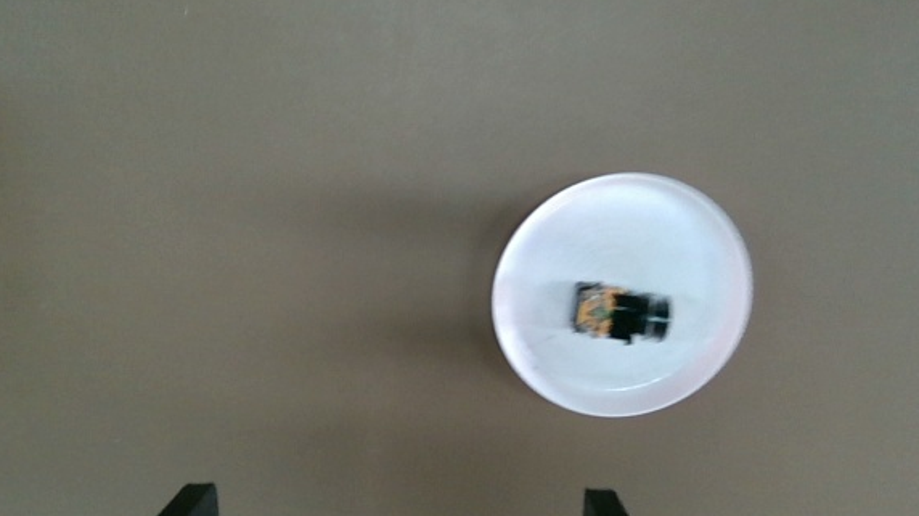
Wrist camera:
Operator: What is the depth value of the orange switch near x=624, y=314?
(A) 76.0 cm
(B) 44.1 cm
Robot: (B) 44.1 cm
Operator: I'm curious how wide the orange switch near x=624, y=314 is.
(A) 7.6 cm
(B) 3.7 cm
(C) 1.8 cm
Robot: (B) 3.7 cm
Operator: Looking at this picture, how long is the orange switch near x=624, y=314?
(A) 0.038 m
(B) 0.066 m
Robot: (B) 0.066 m
